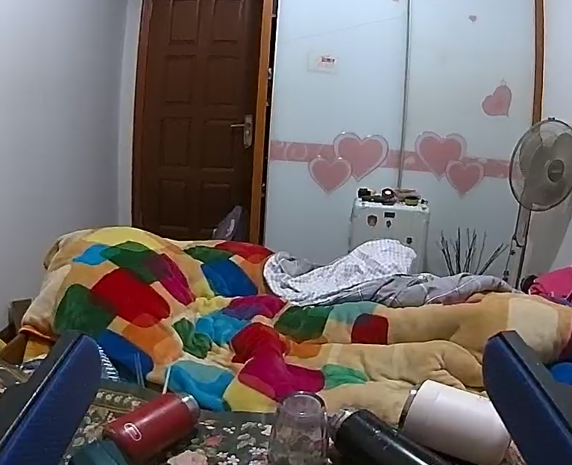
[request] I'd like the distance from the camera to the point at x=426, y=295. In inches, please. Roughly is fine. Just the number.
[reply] 41
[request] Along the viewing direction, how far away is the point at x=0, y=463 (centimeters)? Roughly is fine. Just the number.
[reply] 7
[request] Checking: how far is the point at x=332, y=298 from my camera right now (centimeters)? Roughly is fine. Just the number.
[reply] 114
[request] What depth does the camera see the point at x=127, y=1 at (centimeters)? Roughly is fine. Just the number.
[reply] 272
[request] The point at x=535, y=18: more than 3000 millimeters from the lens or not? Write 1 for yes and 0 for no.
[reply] 0
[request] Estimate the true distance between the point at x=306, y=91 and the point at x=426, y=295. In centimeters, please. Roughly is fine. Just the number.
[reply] 156
